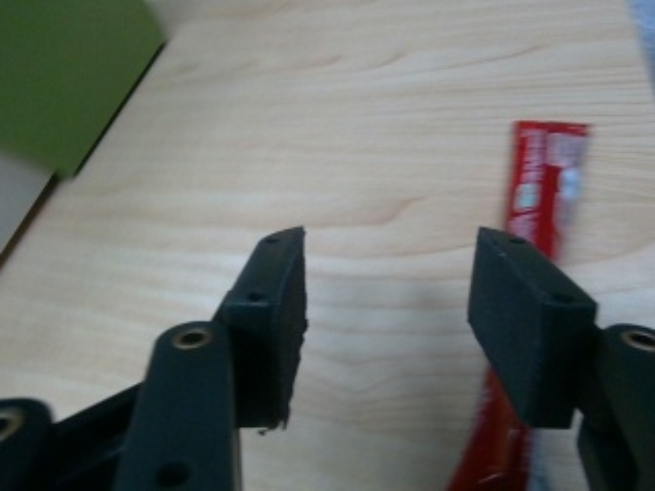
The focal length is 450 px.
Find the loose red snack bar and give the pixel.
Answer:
[535, 236]

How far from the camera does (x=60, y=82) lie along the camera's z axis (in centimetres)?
20.7

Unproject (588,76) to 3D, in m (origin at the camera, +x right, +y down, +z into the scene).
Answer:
(0.112, -0.073, 0.185)

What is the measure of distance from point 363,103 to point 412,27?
65 millimetres

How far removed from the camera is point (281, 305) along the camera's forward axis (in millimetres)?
77

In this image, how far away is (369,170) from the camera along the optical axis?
18.1cm

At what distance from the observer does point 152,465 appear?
1.89 inches

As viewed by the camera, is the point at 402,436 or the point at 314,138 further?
the point at 314,138

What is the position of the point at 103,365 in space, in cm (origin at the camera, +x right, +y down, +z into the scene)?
(-7.7, 4.1, 15.5)

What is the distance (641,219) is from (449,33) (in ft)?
0.449

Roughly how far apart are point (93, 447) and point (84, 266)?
0.137 metres

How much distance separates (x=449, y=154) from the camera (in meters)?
0.177

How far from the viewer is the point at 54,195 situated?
0.710ft

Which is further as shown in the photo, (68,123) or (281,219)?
(68,123)

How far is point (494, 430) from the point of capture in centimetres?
11.4

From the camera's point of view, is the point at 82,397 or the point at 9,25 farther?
the point at 9,25

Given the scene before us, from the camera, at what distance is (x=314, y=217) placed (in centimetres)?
17.3

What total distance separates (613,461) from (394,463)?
6.7 cm
